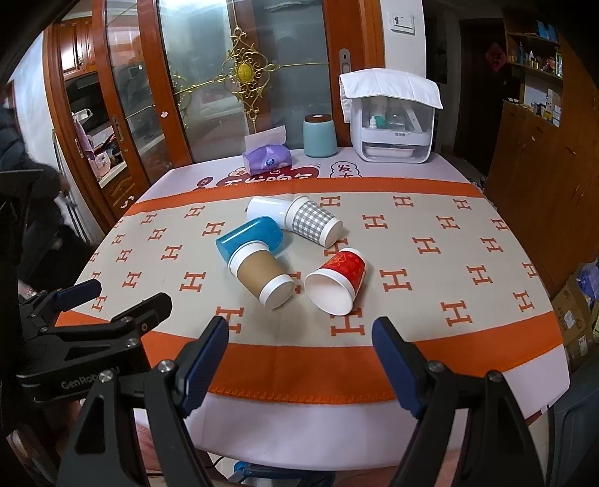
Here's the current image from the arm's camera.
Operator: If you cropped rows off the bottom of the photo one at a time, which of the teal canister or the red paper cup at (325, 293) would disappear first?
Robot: The red paper cup
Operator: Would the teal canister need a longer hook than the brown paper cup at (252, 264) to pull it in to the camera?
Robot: Yes
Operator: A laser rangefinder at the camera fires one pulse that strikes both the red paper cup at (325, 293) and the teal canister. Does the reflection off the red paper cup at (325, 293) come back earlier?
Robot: Yes
